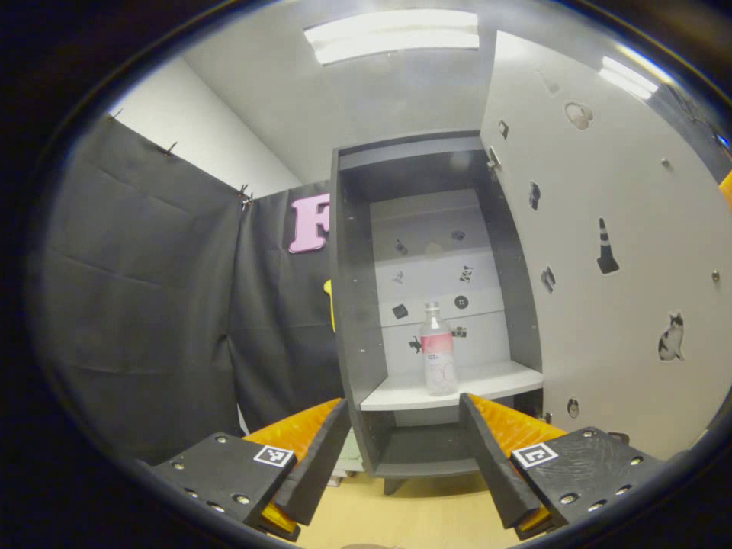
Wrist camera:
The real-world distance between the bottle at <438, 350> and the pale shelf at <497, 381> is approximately six inches.
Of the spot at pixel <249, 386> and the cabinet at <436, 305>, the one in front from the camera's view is the cabinet at <436, 305>.
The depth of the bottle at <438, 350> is seventeen inches.
